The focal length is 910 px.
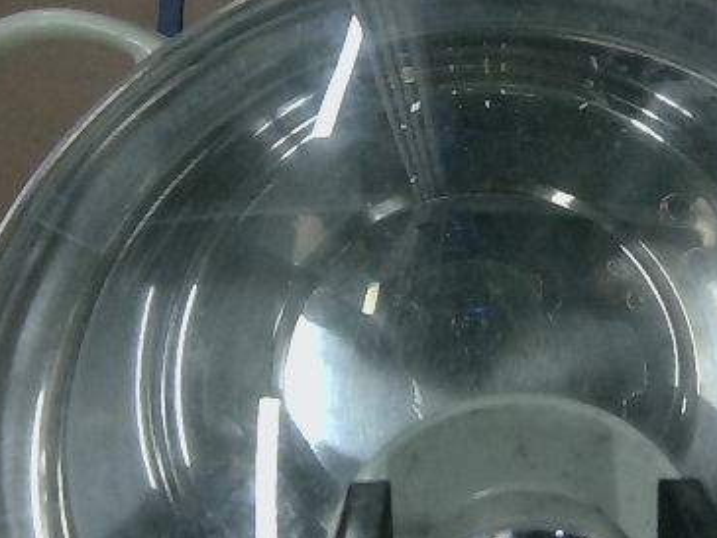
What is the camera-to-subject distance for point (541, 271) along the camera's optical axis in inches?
10.51

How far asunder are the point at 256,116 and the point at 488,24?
53mm

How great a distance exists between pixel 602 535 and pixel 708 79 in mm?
102

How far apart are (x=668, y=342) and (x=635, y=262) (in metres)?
0.03

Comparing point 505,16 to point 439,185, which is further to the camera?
point 439,185

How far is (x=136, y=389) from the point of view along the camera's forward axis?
8.52 inches

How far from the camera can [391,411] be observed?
0.24 meters

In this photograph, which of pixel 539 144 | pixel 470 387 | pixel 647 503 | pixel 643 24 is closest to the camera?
pixel 647 503

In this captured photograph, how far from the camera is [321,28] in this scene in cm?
18.7

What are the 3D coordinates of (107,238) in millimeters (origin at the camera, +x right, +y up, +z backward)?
(-53, 7, -200)

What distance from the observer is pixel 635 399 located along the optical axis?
0.888 ft

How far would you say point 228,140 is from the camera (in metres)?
0.20

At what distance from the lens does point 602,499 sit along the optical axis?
5.89 inches

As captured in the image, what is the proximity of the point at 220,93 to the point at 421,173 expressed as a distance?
0.05 meters

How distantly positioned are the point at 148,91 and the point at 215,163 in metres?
0.02

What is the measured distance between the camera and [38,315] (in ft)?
0.65

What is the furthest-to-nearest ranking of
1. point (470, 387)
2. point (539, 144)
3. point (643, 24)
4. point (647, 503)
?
point (470, 387), point (539, 144), point (643, 24), point (647, 503)

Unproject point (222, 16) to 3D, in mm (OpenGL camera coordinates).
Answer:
(-27, 50, -181)

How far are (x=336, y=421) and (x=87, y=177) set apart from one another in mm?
86

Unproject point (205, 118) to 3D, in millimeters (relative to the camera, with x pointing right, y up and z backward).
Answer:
(-32, 31, -193)

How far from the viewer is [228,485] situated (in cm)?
23.0

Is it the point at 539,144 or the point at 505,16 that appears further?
the point at 539,144

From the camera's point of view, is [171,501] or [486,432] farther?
[171,501]
